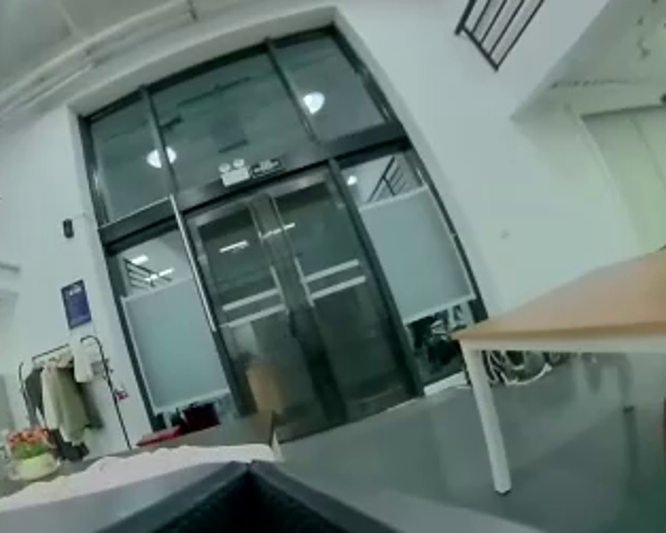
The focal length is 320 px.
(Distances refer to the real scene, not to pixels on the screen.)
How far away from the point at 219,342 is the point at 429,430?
194.1 centimetres

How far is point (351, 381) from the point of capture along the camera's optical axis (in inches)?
114.47

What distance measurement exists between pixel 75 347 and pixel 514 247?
163.86 inches

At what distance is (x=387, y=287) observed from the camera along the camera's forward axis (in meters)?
3.099

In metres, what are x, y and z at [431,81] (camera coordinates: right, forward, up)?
(1.138, 3.391, 2.005)

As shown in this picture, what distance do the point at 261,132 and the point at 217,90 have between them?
2.872 ft

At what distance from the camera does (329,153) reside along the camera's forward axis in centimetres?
331.0

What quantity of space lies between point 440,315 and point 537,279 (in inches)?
40.30

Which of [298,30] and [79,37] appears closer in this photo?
[79,37]

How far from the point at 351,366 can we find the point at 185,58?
4.008 metres

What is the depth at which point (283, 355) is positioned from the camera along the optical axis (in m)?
2.875

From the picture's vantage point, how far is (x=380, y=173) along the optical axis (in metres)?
3.485

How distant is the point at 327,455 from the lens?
88.07 inches

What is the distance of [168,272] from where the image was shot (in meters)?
2.946

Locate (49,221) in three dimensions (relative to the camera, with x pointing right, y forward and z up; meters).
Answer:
(-2.934, 2.550, 0.580)

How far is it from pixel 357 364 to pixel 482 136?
8.679 ft

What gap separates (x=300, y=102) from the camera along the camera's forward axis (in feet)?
11.474

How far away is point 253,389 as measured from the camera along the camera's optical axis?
109.22 inches

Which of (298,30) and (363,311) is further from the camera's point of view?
(298,30)

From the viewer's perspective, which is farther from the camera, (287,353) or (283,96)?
(283,96)

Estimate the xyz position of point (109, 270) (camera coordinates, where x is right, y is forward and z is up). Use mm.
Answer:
(-2329, 2828, 9)
